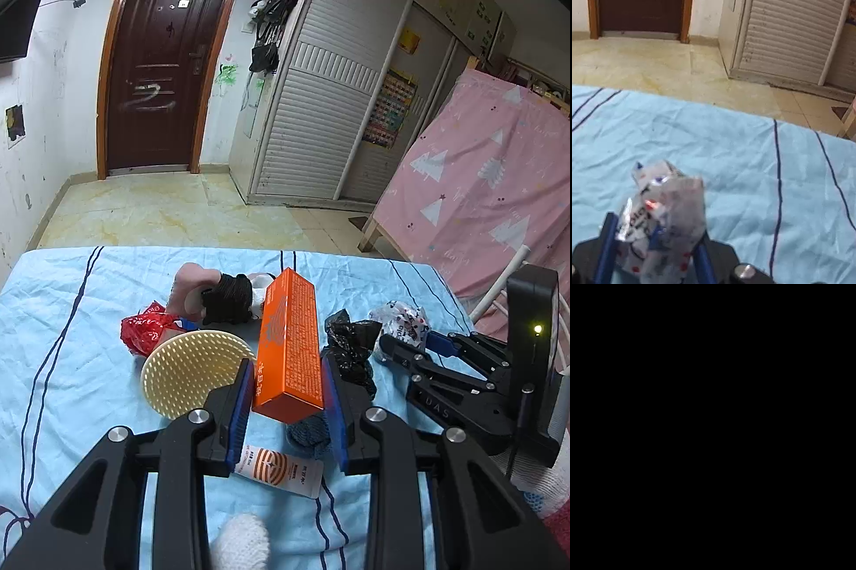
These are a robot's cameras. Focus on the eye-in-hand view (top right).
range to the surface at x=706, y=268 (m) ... 0.084
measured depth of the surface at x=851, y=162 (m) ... 0.216
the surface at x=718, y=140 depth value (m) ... 0.195
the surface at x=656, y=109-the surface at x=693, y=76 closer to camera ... surface at x=656, y=109
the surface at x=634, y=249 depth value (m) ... 0.096
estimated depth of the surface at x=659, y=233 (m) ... 0.092
